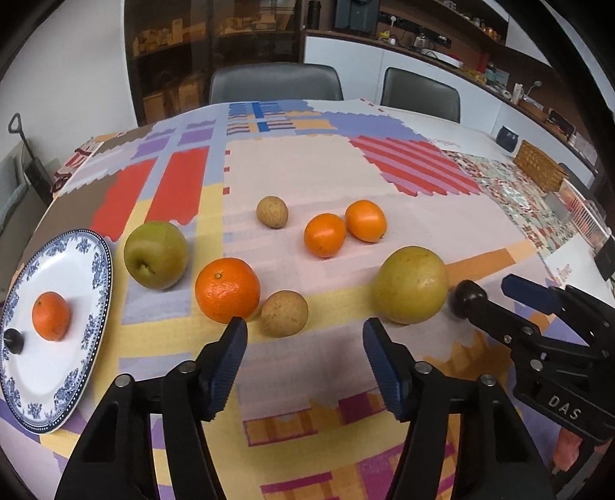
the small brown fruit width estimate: 1.1 inches.
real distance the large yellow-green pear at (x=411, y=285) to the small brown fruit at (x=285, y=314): 2.9 inches.
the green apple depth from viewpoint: 5.0 inches.
